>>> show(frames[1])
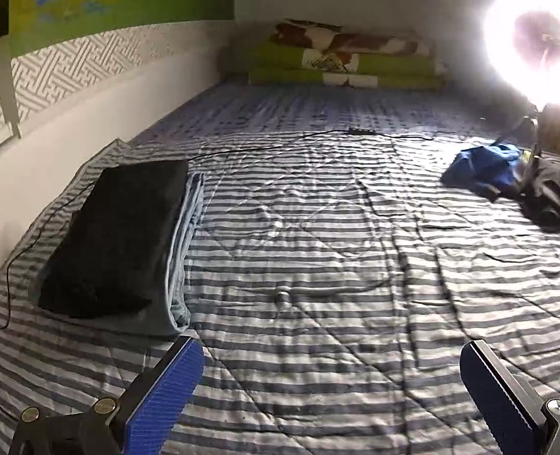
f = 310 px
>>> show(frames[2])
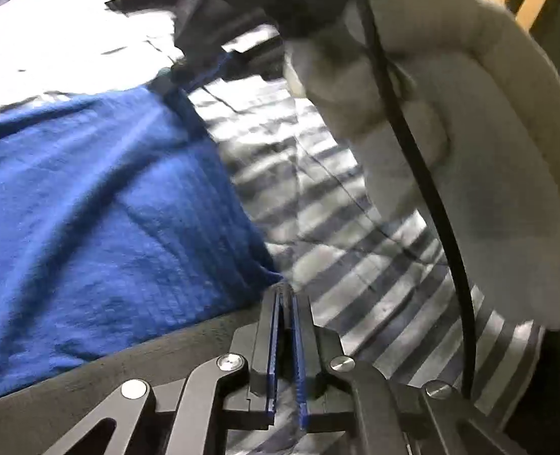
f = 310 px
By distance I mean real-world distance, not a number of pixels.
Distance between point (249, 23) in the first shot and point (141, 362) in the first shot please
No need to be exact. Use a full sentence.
From point (249, 23) in the first shot to point (141, 362) in the first shot it is 1.79 metres.

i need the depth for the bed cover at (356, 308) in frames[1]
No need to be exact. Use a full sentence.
The distance from the camera to the bed cover at (356, 308) in frames[1] is 0.33 metres.

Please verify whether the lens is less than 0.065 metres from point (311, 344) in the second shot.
no

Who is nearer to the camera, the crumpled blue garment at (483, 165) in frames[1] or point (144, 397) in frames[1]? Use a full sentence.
Measured from the camera, the closer of the crumpled blue garment at (483, 165) in frames[1] and point (144, 397) in frames[1] is point (144, 397) in frames[1].

